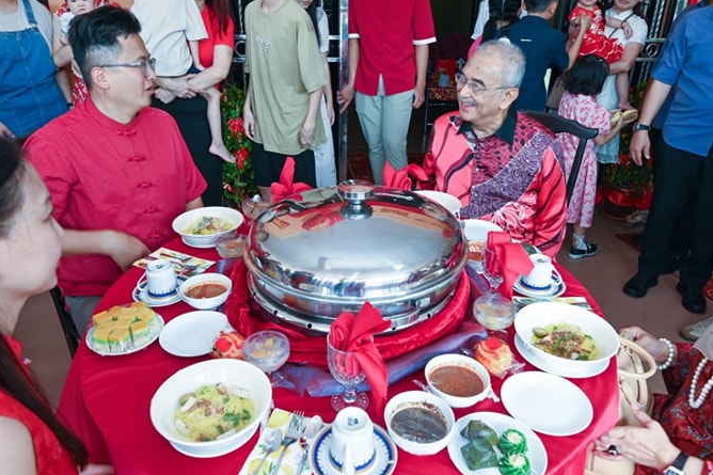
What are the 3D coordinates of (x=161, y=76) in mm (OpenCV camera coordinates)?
(-1311, -1087, 3658)

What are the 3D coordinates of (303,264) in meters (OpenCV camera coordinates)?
(-0.13, 0.07, 1.38)

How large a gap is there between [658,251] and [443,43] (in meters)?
5.52

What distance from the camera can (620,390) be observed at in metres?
1.47

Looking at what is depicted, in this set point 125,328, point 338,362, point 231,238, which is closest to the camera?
point 338,362

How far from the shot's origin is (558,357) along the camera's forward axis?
1413 millimetres

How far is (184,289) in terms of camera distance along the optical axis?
67.3 inches

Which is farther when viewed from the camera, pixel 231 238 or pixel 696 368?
pixel 231 238

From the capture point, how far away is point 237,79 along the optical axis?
4860 millimetres

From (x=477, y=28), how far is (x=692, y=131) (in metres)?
2.43

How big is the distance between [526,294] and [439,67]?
251 inches

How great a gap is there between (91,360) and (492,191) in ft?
5.65

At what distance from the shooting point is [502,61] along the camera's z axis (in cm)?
222

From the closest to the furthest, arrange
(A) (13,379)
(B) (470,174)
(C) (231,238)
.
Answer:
(A) (13,379), (C) (231,238), (B) (470,174)

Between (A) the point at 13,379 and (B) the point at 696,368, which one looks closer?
(A) the point at 13,379

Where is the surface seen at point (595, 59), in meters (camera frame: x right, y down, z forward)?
(1.74, -1.30, 3.95)

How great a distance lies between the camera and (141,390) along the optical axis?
133 centimetres

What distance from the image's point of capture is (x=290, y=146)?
154 inches

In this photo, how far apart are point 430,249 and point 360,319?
34cm

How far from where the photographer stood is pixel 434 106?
8.19 metres

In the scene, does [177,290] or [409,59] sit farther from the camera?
[409,59]

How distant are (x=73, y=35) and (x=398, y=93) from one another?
9.20ft

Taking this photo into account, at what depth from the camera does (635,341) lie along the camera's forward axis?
1.84 metres
